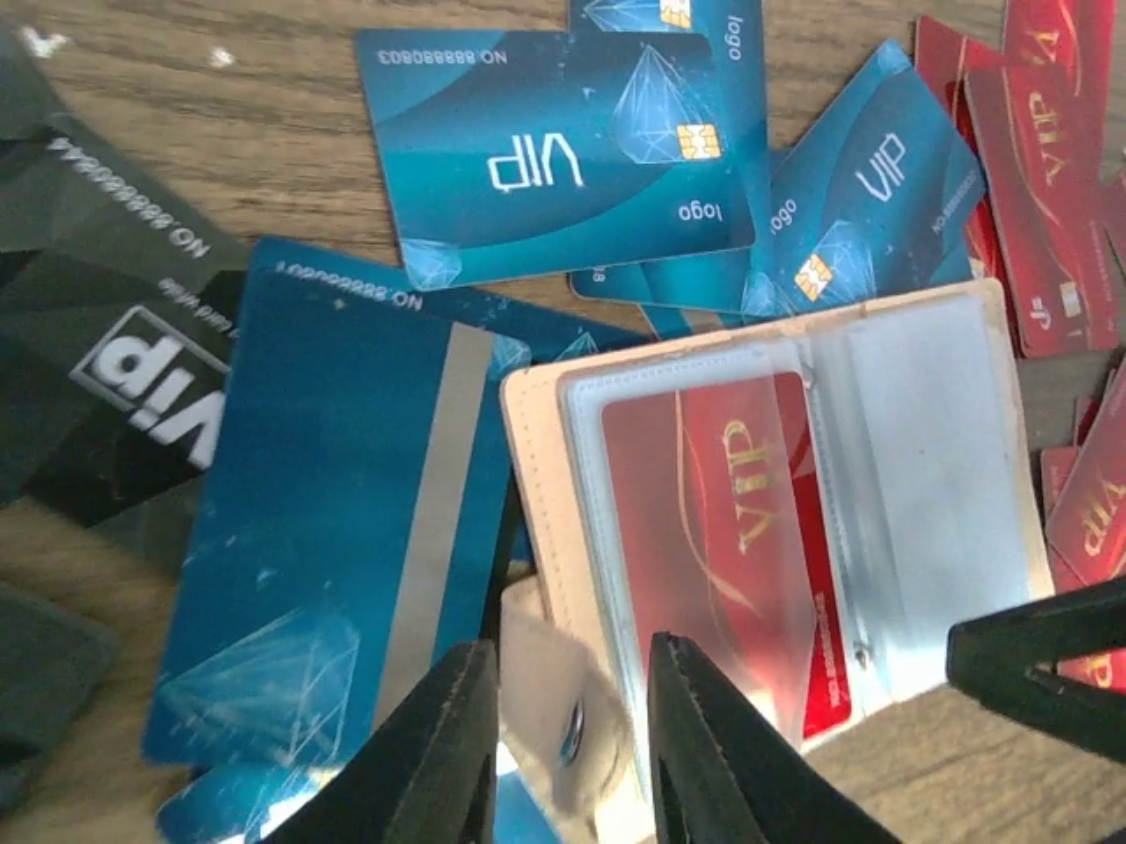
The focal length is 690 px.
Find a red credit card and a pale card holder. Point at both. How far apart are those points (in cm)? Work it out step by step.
Red credit card: at (1023, 106), depth ≈ 21.5 cm
Pale card holder: at (908, 377), depth ≈ 18.1 cm
Offset in the image plane ≈ 10.3 cm
Depth offset = 21.5 - 18.1 = 3.4 cm
Distance = sqrt(offset in the image plane^2 + depth offset^2) = sqrt(10.3^2 + 3.4^2) = 10.8 cm
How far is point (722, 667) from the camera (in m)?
0.151
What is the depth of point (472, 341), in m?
0.138
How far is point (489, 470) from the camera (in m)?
0.139
